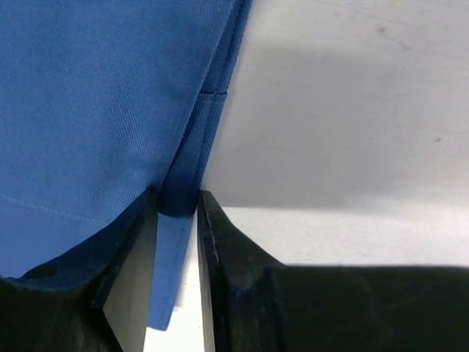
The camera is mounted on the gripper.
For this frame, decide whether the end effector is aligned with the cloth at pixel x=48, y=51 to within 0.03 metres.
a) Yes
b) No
b)
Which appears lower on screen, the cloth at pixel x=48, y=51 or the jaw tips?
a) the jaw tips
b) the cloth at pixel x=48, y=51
a)
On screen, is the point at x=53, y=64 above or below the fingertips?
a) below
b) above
b)
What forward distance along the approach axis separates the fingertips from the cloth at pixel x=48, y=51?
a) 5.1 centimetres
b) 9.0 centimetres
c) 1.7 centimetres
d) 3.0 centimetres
c)
